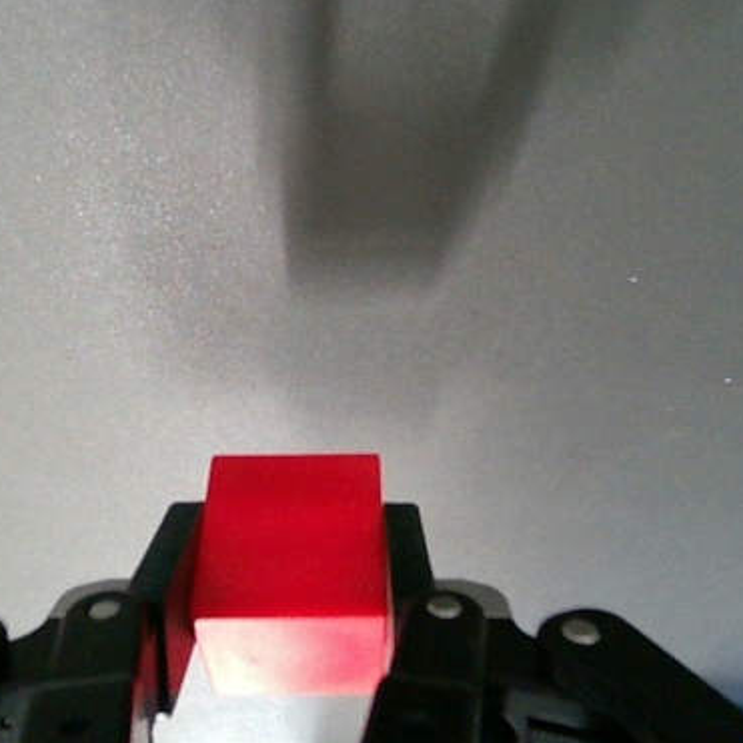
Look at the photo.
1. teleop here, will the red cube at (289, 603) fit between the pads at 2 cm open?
no
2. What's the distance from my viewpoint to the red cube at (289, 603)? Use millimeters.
approx. 132 mm
